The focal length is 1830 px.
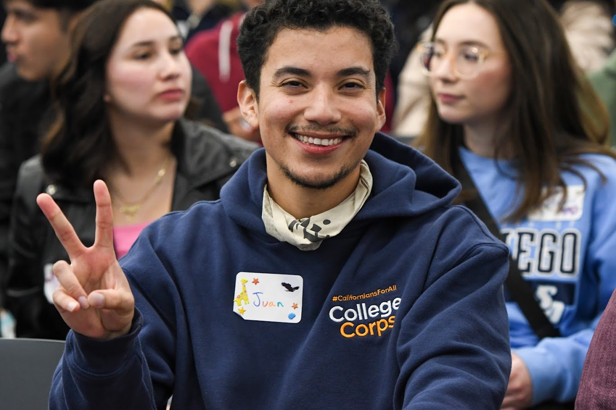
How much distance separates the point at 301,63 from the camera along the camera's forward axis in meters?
4.66

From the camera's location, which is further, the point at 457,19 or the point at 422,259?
the point at 457,19

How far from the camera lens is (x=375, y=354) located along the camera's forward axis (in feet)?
15.1

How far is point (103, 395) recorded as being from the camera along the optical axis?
4.14 metres

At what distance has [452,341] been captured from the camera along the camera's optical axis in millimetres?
4230

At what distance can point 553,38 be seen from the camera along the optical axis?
759 centimetres

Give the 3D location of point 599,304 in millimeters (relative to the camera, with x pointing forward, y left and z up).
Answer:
(6750, -1077, -369)

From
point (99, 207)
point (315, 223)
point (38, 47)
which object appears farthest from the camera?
point (38, 47)

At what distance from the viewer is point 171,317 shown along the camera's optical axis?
4.78 meters

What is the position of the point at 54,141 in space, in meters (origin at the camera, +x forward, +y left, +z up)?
(8.34, 1.16, 0.29)

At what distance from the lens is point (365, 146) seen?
4.80 meters

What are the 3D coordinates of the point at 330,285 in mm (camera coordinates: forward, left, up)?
(4797, -60, -210)

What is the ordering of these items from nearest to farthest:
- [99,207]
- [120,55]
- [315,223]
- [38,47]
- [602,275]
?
[99,207] → [315,223] → [602,275] → [120,55] → [38,47]

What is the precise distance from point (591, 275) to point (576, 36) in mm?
4995

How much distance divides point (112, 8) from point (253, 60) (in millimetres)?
3345

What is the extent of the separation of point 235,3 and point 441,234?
981cm

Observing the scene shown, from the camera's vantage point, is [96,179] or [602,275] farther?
[96,179]

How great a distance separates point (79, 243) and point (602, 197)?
3.17m

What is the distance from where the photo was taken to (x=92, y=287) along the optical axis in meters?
4.11

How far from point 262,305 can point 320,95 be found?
0.57 metres

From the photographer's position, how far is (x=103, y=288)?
4.13 metres

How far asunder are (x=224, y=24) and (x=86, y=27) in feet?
11.9

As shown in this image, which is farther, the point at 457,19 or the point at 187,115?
the point at 187,115
